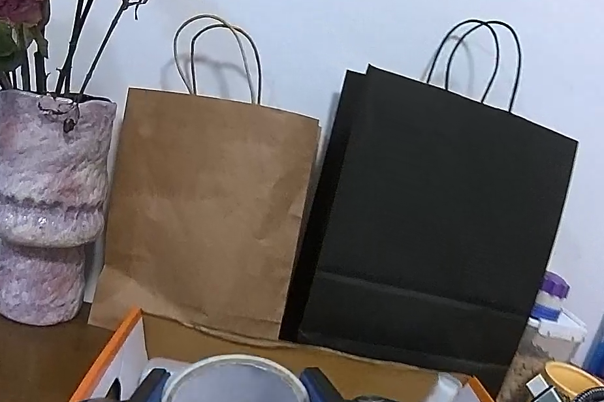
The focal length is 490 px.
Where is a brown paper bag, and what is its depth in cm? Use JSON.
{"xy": [208, 190], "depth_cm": 48.8}
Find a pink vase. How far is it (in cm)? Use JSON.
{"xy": [49, 173], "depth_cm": 42.6}
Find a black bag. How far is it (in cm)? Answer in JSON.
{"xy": [441, 194], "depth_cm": 43.5}
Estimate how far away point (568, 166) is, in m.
0.42
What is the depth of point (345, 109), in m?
0.47
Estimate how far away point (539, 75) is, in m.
0.49
